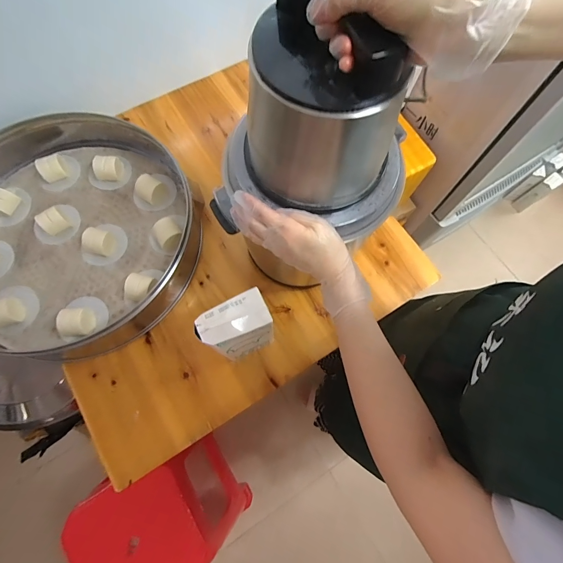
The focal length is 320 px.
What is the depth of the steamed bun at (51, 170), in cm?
70.0
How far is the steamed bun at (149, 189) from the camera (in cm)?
70.1
